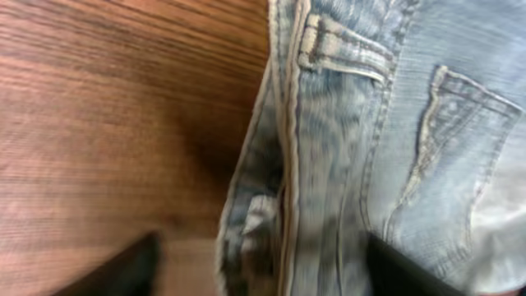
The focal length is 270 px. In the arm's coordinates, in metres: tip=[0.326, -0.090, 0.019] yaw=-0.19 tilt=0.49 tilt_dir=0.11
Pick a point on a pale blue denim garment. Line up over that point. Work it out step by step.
Pale blue denim garment: pixel (397, 75)
Going straight down, the gripper lands at: (227, 199)
Gap right in the image ≈ 0.091 m
Gap up in the image ≈ 0.055 m
Image right, in the arm's axes = (cos(yaw), sin(yaw)) = (cos(-0.19), sin(-0.19)) = (0.982, -0.189)
Image up, in the arm's axes = (-sin(yaw), cos(yaw)) = (0.189, 0.982)
Move = gap right * image right + gap up * image up = 0.091 * (0.982, -0.189) + 0.055 * (0.189, 0.982) = (0.100, 0.037) m
New position = tip + move = (0.326, -0.090) + (0.100, 0.037) = (0.426, -0.053) m
Distance to move = sqrt(0.100^2 + 0.037^2) = 0.107 m
Lined up before moving (within 0.02 m)? 0.107 >= 0.02, so no
